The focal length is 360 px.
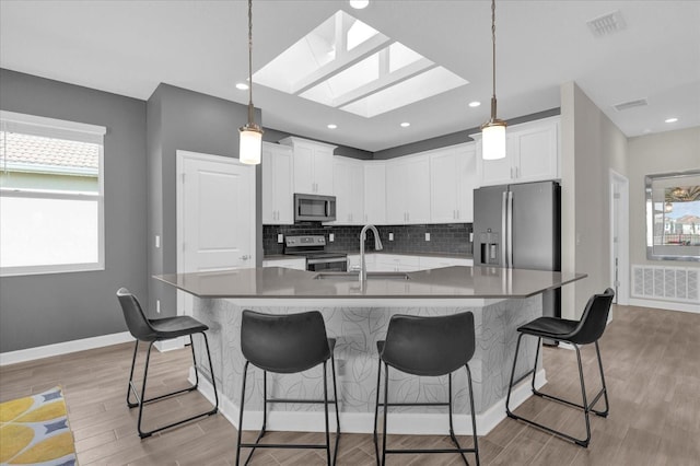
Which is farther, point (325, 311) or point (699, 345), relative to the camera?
point (699, 345)

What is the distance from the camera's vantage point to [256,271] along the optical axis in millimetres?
2896

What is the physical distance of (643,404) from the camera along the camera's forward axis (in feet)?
8.38

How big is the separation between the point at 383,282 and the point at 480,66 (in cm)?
229

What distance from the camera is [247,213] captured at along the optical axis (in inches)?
167

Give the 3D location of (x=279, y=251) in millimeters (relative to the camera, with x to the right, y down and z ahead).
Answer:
(-1036, 265, 5340)

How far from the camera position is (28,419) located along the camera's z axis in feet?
7.70

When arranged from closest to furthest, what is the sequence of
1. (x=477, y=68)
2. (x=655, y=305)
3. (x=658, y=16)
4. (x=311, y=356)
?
(x=311, y=356), (x=658, y=16), (x=477, y=68), (x=655, y=305)

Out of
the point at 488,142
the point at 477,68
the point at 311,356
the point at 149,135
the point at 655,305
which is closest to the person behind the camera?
the point at 311,356

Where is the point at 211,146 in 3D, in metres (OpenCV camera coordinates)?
(-1.52, -0.96, 4.00)

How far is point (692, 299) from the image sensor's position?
208 inches

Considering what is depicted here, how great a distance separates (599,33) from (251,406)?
3.59 meters

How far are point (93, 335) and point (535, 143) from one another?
5.23m

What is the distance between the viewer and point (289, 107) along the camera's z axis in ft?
14.2

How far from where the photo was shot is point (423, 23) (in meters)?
2.61

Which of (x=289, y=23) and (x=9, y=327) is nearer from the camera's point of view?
(x=289, y=23)

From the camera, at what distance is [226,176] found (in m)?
4.08

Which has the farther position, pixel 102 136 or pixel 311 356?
pixel 102 136

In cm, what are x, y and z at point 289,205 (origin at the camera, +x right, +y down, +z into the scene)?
(-84, -39, 504)

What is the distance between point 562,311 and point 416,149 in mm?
3319

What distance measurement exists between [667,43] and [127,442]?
187 inches

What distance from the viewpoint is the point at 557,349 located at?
12.3ft

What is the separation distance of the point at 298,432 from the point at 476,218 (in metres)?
3.24
